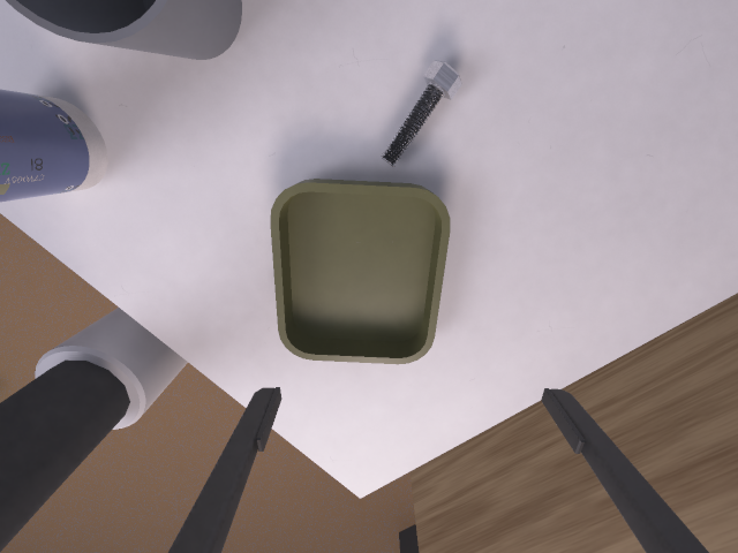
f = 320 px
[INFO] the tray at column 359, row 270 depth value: 24 centimeters.
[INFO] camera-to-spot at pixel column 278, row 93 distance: 20 centimeters.
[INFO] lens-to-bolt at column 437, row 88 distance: 18 centimeters.
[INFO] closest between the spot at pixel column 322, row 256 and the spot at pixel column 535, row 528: The spot at pixel column 322, row 256.
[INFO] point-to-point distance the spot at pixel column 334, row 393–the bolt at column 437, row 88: 25 centimeters.
